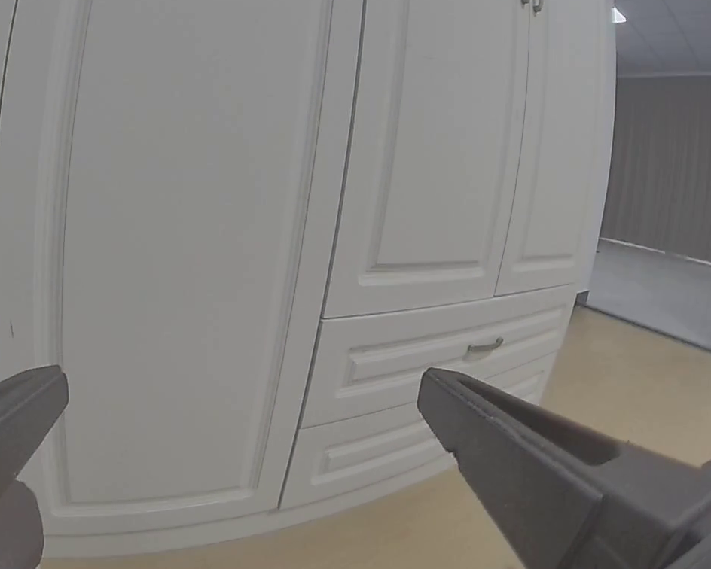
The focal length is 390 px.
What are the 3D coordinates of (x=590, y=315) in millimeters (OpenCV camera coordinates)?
(1434, 242, 2355)

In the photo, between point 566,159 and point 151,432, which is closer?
point 151,432

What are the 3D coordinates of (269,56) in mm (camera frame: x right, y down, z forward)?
(-86, -250, 375)

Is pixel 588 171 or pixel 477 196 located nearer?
pixel 477 196

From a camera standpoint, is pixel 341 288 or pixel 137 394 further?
pixel 341 288

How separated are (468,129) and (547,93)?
274 mm

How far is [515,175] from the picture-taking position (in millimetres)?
715

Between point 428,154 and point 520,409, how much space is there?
21.08 inches

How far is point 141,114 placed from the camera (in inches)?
12.54

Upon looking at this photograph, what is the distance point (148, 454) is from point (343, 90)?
53.5 cm

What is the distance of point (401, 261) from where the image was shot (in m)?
0.597

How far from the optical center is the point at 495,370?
88.2 centimetres

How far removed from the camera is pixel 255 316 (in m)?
0.481

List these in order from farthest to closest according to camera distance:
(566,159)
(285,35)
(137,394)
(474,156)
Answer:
(566,159) → (474,156) → (137,394) → (285,35)

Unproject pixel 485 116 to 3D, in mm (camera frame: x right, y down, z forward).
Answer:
(228, -265, 619)

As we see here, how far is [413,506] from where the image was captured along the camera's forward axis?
0.832 m

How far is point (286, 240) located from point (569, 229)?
0.746 meters

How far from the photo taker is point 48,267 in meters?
0.316

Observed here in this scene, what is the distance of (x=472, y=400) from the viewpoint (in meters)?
0.088

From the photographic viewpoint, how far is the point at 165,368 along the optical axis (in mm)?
434

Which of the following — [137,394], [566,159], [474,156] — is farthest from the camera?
[566,159]

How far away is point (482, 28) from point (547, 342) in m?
0.764

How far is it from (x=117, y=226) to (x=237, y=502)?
482mm
